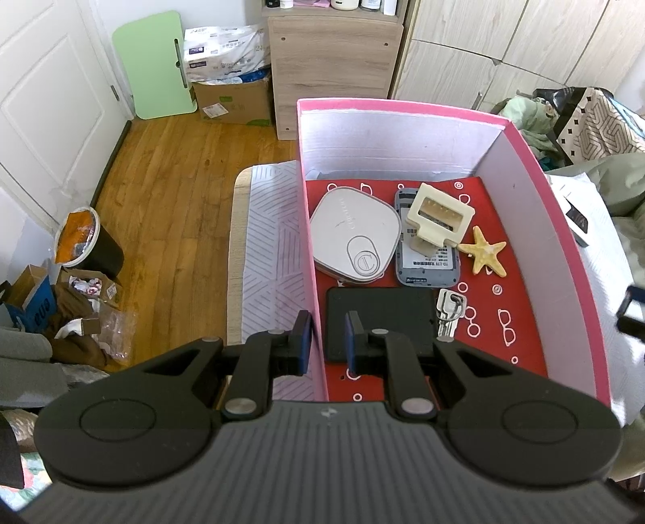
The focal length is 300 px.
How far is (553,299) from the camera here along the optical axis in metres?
0.202

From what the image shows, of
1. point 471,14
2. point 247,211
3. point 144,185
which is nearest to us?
point 247,211

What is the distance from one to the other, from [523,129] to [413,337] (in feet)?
3.869

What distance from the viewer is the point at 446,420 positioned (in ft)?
0.175

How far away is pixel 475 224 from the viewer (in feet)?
0.898

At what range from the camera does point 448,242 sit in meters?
0.242

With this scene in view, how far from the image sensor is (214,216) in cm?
109.3

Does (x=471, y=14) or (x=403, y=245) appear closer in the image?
(x=403, y=245)

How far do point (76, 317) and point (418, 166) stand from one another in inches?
41.48

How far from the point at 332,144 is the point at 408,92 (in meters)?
0.981

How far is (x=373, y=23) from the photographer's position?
0.788m

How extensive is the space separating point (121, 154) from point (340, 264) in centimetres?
153.7

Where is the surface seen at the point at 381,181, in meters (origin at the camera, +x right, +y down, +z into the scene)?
(0.054, -0.065, 0.290)

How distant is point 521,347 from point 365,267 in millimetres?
160

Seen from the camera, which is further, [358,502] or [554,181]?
[554,181]

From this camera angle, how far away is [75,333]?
67.6cm

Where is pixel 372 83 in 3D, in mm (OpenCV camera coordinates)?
(173, -630, 1022)

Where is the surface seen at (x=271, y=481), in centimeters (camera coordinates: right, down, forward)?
(-1.0, 4.0, 4.0)

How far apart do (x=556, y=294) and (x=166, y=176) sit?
54.17 inches

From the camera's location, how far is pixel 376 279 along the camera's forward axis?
24.4 cm

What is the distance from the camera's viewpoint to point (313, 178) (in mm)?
291

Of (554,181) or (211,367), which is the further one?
(554,181)

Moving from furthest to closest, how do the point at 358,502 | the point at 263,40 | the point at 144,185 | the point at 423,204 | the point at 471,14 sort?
1. the point at 144,185
2. the point at 263,40
3. the point at 471,14
4. the point at 423,204
5. the point at 358,502
